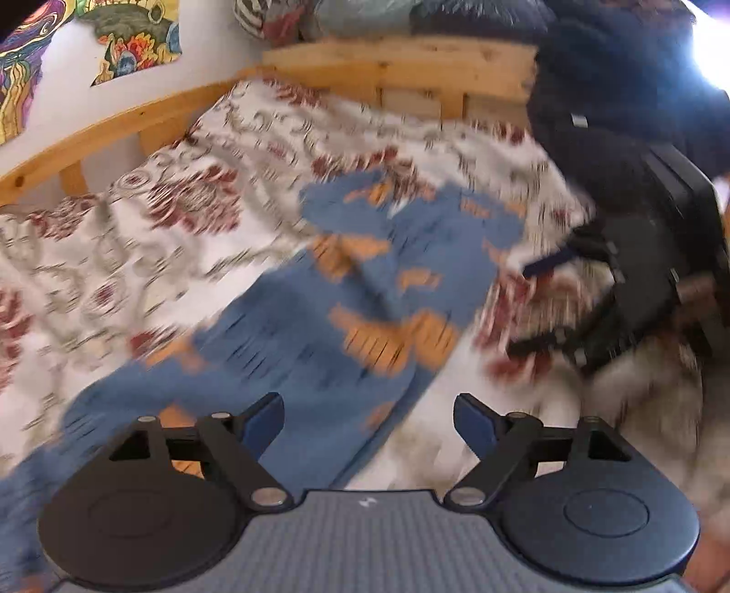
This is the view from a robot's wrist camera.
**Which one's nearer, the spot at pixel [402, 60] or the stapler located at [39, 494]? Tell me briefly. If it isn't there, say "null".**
null

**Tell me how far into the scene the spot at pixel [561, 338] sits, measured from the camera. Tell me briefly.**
The spot at pixel [561, 338] is at a depth of 204mm.

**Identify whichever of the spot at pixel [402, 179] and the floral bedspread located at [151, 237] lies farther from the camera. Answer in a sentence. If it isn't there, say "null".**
In this photo, of the spot at pixel [402, 179] and the floral bedspread located at [151, 237], the more distant one is the spot at pixel [402, 179].

